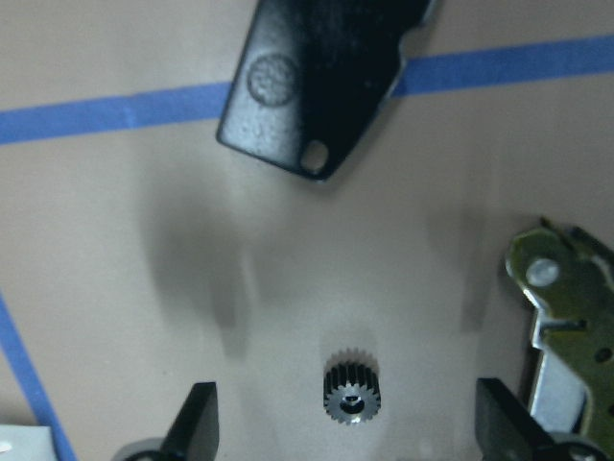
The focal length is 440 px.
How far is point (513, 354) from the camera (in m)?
0.17
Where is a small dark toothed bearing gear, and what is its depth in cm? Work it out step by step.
Position in the image: (352, 400)
Opposite edges: (350, 362), (353, 423)
Apparent size = sqrt((353 - 350)^2 + (423 - 362)^2) = 61 px
Real size ≈ 2.3 cm
Depth = focal length * real size / apparent size = 440 * 2.3 / 61 = 16.6 cm
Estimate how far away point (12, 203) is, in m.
0.15
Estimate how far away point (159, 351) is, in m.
0.17
